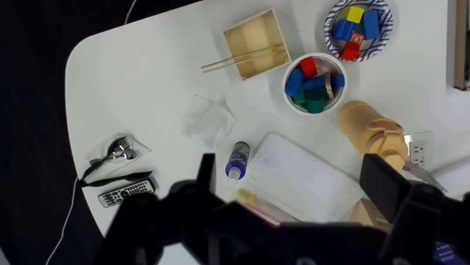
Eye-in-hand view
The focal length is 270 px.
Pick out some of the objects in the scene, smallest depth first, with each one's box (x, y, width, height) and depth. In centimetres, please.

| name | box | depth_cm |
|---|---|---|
| beige bottle | [338, 101, 70, 70] | 53.7 |
| blue block | [360, 10, 20, 30] | 60.6 |
| red block | [341, 42, 19, 19] | 61.2 |
| blue block | [333, 20, 22, 21] | 61.6 |
| red block | [349, 33, 16, 14] | 62.2 |
| red block | [300, 57, 18, 21] | 62.7 |
| blue block | [331, 74, 14, 14] | 63.6 |
| blue patterned paper bowl | [324, 0, 69, 61] | 63.8 |
| white bowl | [282, 53, 65, 62] | 64.8 |
| blue block | [302, 75, 24, 16] | 64.8 |
| blue block | [285, 69, 19, 28] | 64.8 |
| blue glue bottle | [225, 141, 25, 44] | 65.3 |
| wooden box | [224, 9, 68, 71] | 67.5 |
| clear plastic bag | [184, 95, 52, 54] | 73.6 |
| clear plastic bag | [81, 134, 70, 49] | 83.7 |

